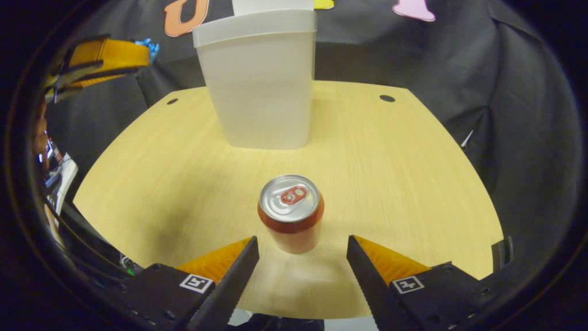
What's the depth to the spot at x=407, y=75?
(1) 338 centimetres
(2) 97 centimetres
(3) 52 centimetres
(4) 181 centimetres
3

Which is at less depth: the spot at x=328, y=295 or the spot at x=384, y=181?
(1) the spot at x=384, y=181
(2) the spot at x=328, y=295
2

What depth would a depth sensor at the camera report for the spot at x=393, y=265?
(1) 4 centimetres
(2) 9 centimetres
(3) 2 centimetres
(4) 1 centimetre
2

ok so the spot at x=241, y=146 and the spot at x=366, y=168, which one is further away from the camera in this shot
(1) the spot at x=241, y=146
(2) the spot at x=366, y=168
1

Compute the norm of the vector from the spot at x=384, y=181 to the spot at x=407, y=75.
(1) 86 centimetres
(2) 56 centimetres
2

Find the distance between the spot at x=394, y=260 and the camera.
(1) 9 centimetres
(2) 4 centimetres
1

